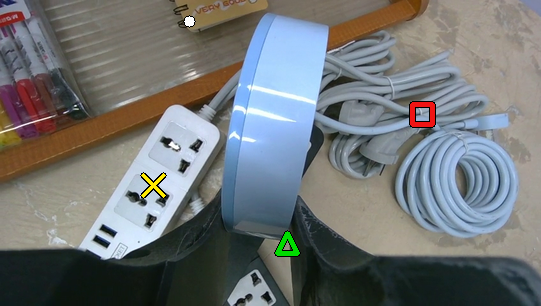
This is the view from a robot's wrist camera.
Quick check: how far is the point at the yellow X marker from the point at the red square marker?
approx. 10.0 inches
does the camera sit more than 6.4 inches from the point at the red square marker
yes
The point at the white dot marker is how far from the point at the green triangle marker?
approx. 8.8 inches
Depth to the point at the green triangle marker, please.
approx. 10.5 inches
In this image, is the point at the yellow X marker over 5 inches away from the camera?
yes
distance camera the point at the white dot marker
approx. 9.4 inches
